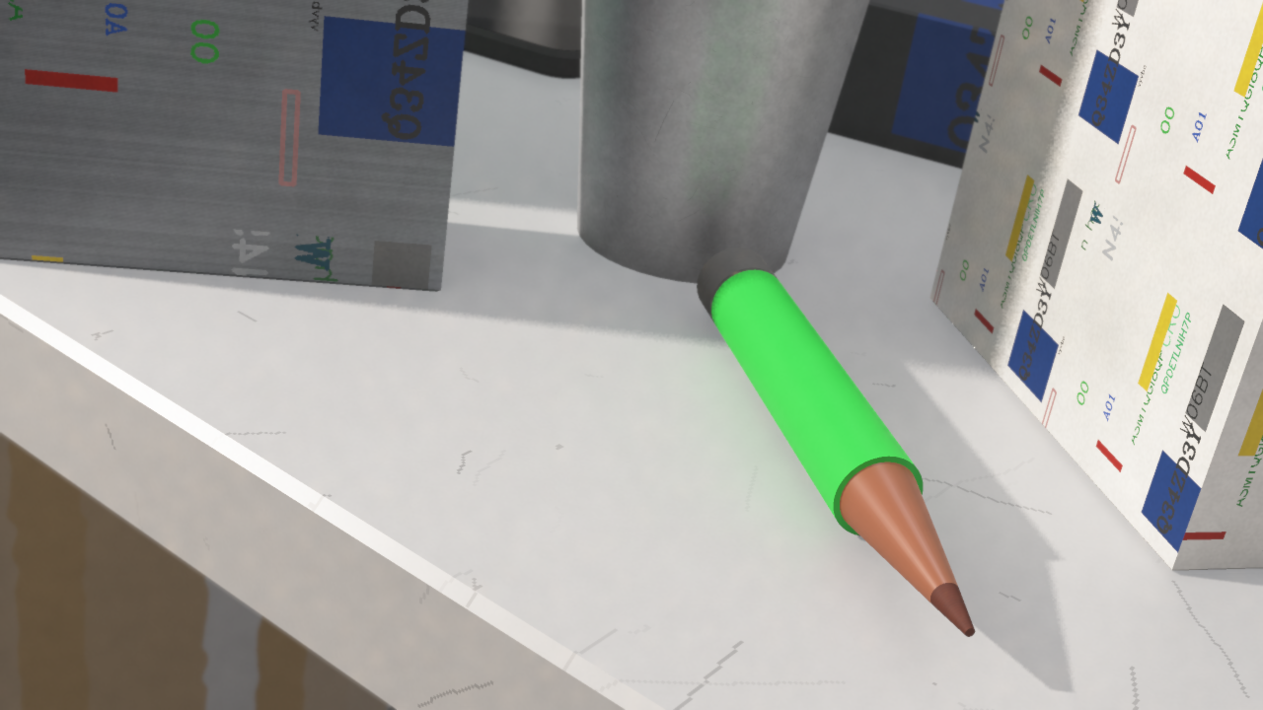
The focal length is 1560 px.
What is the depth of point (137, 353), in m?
0.272
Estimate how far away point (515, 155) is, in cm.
38.6
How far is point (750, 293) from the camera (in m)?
0.296
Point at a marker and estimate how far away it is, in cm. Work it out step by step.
Location: (829, 424)
Endpoints: (807, 472), (879, 419)
Span in the image = sqrt((879 - 807)^2 + (472 - 419)^2) = 89 px
Physical span ≈ 1.5 cm
Distance = focal length * physical span / span in the image = 1560 * 1.5 / 89 = 26.3 cm
